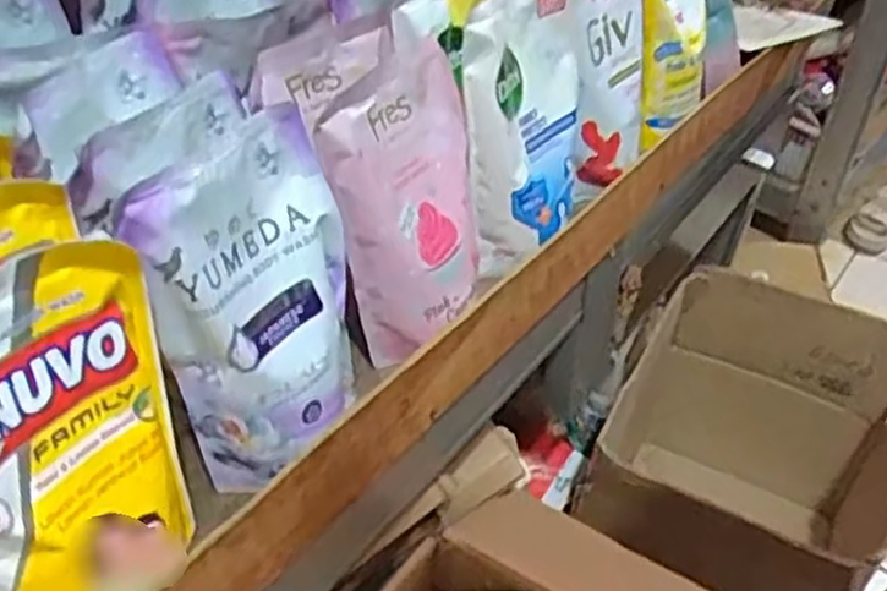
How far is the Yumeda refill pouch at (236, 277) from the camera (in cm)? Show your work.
Edges: (172, 167), (287, 465)
True size ≈ 17.5 cm
Size in the image = √((287 − 172)² + (465 − 167)²) = 319 px
Focal length ≈ 900 px
Depth = focal length × true size / size in the image = 900 × 17.5 / 319 = 49.4 cm
